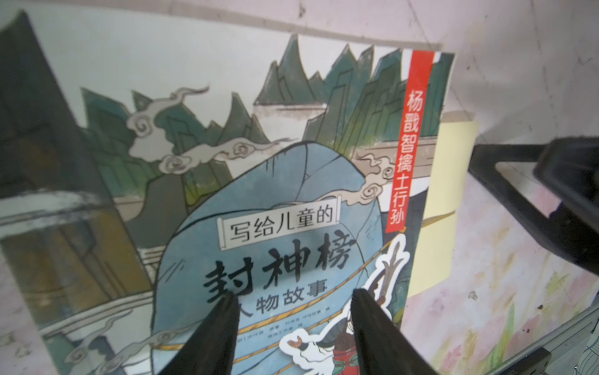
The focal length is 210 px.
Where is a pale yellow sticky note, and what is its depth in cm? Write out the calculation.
Position in the image: (431, 268)
Opposite edges: (427, 288), (459, 122)
Apparent span = sqrt((459 - 427)**2 + (288 - 122)**2) = 169 px
Physical span ~ 10.5 cm
Depth = focal length * physical span / apparent span = 210 * 10.5 / 169 = 13.0 cm
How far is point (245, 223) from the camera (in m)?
0.082
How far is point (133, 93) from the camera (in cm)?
6.3
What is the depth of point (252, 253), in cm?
8.7
